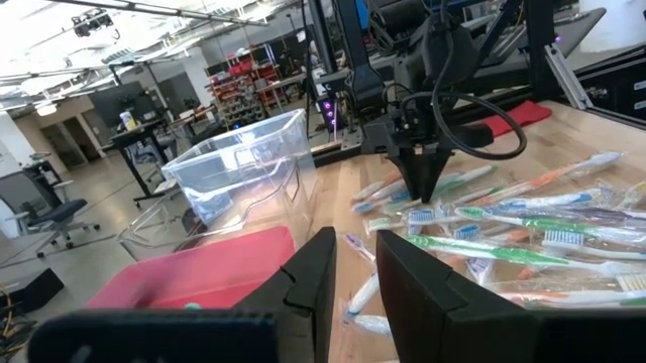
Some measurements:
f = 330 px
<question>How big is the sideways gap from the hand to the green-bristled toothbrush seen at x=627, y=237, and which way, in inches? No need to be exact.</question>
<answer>right by 8 inches</answer>
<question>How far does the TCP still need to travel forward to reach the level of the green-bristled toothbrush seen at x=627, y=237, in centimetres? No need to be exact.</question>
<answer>11 centimetres</answer>
